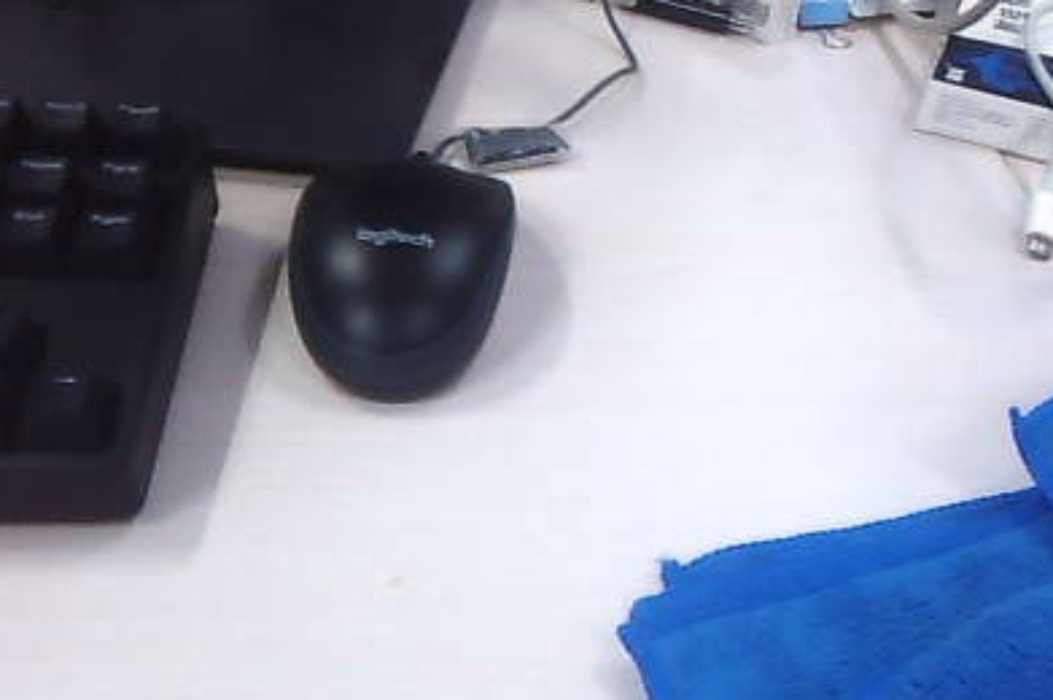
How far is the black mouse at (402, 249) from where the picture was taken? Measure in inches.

about 12.8 in

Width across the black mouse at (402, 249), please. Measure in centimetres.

about 5.7 cm

